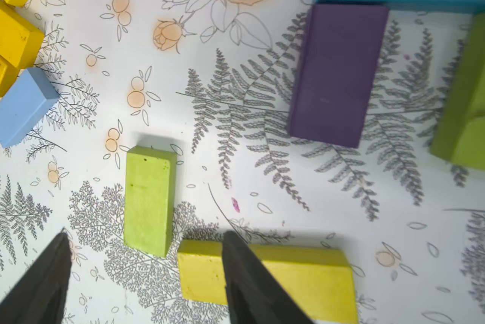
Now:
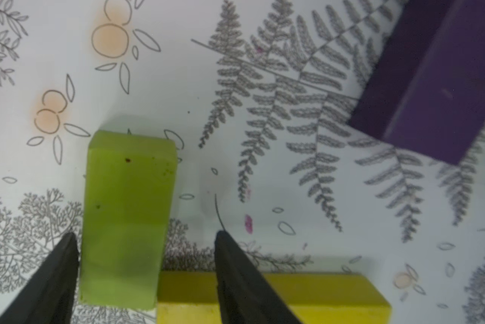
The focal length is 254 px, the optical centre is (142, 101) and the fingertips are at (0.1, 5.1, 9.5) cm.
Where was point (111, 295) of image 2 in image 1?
[142, 244]
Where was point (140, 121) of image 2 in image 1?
[157, 140]
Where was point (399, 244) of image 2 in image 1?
[367, 222]
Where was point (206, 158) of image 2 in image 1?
[197, 159]
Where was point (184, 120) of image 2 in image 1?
[180, 137]
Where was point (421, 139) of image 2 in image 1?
[319, 132]
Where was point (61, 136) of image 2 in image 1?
[118, 152]
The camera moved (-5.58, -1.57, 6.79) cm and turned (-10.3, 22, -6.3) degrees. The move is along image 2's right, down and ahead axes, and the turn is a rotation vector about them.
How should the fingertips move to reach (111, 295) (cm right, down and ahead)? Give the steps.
In image 1: (142, 244)
Lens distortion: small
With the camera's turn undone = (142, 244) rotated by (10.3, -22, 6.3) degrees = (30, 192)
Parallax in y = 192 − 295 = -103 px
Pixels from centre = 192 − 101 = 91 px
Depth = (focal length × move down − pixels from centre × move ahead) / parallax = (254 × (-1.57) − 91 × 6.79) / (-103) = (-398.78 − 617.89) / (-103) = -1016.67 / (-103) = 9.9 cm
Right of the camera ≈ -1.2 cm
Down from the camera ≈ 7.1 cm
From the fingertips = (right, down, depth) − fingertips = (-1.2, 7.1, 9.9) − (0.1, 5.1, 9.5) = (-1.3, 2.0, 0.4) cm
Between the fingers? no
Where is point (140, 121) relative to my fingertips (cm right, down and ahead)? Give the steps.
In image 1: (157, 140)
Lens distortion: small
With the camera's turn undone = (157, 140) rotated by (10.3, -22, 6.3) degrees = (55, 90)
Parallax in x = 55 − 140 = -85 px
Pixels from centre = 55 − 142 = -87 px
Depth = (focal length × move right − pixels from centre × move ahead) / parallax = (254 × (-5.58) − (-87) × 6.79) / (-85) = (-1417.32 − (-590.73)) / (-85) = -826.59 / (-85) = 9.7 cm
Right of the camera = (x − centre x) × depth / focal length = (140 − 142) × 9.7 / 254 = -0.1 cm
Down from the camera = (y − centre y) × depth / focal length = (121 − 101) × 9.7 / 254 = 0.8 cm
From the fingertips = (right, down, depth) − fingertips = (-0.1, 0.8, 9.7) − (0.1, 5.1, 9.5) = (-0.2, -4.3, 0.2) cm
Between the fingers? no
